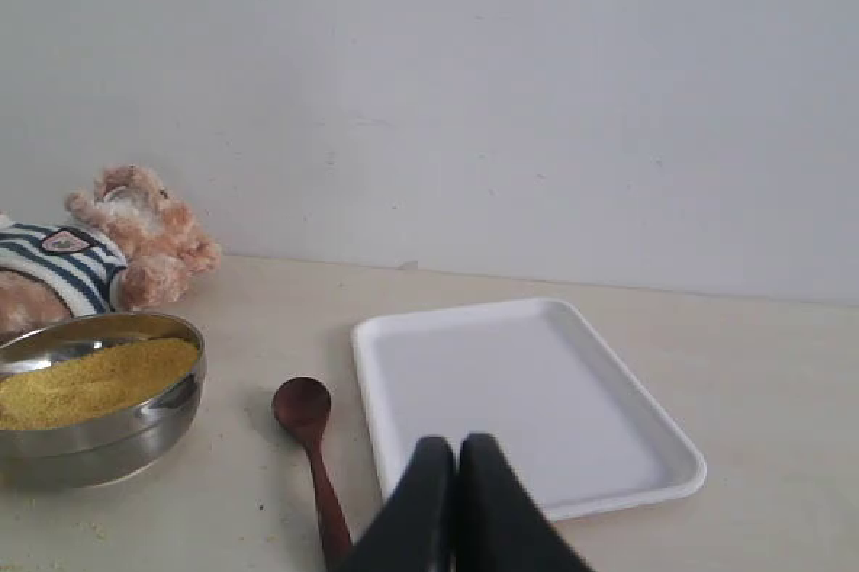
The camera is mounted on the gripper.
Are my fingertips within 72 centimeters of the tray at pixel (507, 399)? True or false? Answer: true
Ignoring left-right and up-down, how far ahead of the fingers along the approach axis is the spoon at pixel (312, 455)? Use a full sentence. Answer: Projected onto the approach axis, the distance from the fingertips to the spoon at pixel (312, 455) comes to 295 millimeters.
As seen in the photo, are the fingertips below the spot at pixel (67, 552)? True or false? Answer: False.
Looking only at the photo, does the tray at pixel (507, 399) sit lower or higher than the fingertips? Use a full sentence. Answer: In the photo, the tray at pixel (507, 399) appears higher than the fingertips.
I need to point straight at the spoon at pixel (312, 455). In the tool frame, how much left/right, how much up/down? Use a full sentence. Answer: To line the gripper up with the spoon at pixel (312, 455) in its own frame, it should move 91 millimeters to the left and 185 millimeters down.
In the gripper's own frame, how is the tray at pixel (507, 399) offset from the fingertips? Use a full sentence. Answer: The TCP reaches the tray at pixel (507, 399) after a tool-frame translation of 38 millimeters to the right, 184 millimeters down and 364 millimeters forward.
